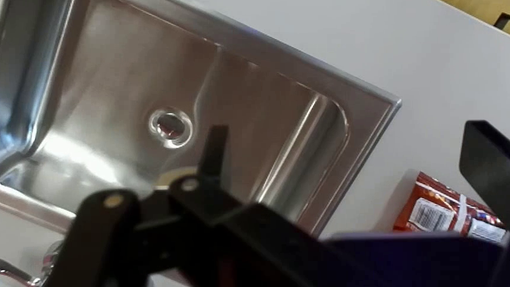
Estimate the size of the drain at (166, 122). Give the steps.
Real size ≈ 6.6 cm
Endpoints: (155, 111), (186, 141)
Apparent size = √((186 - 155)² + (141 - 111)²) = 43 px
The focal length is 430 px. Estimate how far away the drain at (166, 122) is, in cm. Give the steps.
Depth = focal length · real size / apparent size = 430 · 6.6 / 43 = 66.0 cm
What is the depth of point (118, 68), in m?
0.62
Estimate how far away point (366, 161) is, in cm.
51.5
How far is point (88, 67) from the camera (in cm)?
61.5
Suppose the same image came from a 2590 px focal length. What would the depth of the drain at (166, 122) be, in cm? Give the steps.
Depth = focal length · real size / apparent size = 2590 · 6.6 / 43 = 397.5 cm
